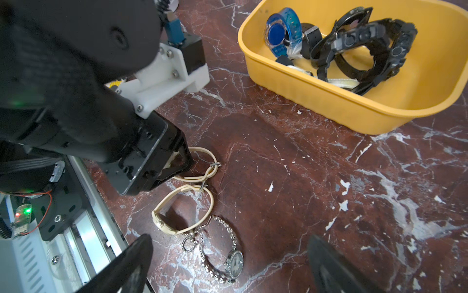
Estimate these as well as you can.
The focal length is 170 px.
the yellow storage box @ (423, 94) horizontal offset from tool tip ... right 22.9 centimeters
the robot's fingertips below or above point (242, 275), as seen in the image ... above
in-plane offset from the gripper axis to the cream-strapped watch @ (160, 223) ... left 8.0 centimeters / down 6.8 centimeters
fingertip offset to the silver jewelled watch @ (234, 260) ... right 0.6 centimeters / down 10.2 centimeters / forward 5.1 centimeters
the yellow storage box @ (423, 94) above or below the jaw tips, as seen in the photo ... above
